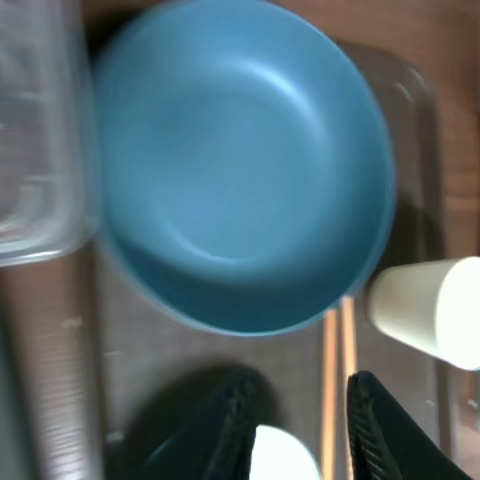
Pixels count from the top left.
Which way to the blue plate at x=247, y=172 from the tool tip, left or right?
Left, that's it.
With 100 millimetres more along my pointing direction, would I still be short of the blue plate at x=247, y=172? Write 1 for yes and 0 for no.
1
